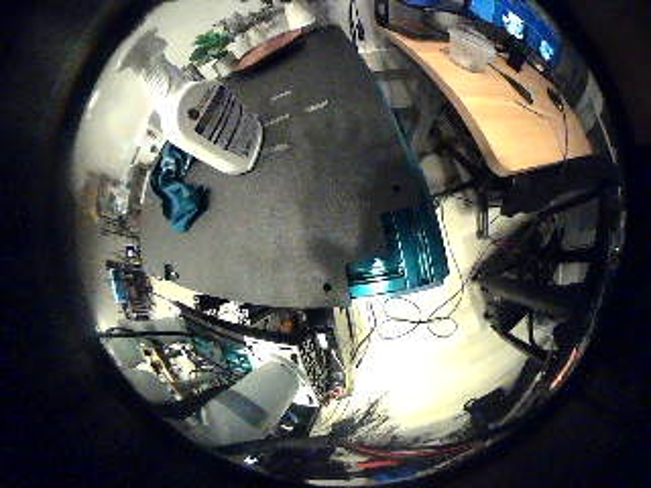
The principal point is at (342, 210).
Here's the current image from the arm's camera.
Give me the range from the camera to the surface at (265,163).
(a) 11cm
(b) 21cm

b

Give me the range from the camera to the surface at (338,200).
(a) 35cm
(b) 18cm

b

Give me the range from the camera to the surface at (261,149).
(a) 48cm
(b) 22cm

b

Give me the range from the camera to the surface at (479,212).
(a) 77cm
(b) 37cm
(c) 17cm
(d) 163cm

a

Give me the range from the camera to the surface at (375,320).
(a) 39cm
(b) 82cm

b

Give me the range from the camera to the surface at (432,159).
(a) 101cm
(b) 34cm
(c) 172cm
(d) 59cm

a

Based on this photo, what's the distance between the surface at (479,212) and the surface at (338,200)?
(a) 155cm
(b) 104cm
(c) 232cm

b

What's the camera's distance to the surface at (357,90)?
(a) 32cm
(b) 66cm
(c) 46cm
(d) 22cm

d

